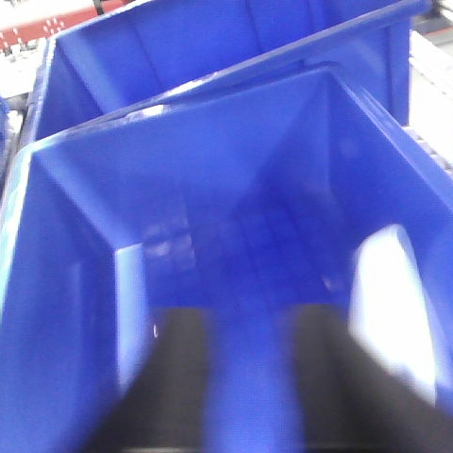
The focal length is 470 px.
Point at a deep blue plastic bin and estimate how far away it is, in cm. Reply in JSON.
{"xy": [111, 63], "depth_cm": 80.5}
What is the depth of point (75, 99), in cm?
73.4
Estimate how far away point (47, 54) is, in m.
0.715
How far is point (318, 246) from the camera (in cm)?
53.4
